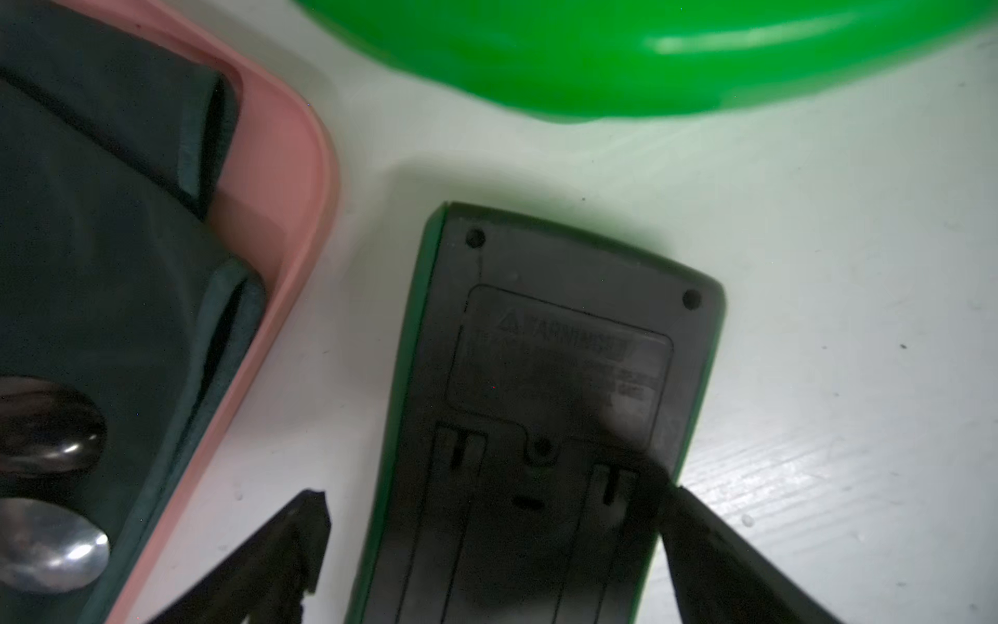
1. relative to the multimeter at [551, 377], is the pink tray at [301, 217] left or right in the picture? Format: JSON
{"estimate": "left"}
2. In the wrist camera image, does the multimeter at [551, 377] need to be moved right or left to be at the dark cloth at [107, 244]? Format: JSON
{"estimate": "left"}
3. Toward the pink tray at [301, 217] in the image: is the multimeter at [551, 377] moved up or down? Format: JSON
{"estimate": "up"}
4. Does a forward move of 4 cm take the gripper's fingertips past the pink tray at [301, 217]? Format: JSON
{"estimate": false}
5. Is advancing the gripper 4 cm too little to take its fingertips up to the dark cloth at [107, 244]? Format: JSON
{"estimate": true}
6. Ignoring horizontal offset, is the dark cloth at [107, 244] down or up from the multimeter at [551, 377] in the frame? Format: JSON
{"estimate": "up"}
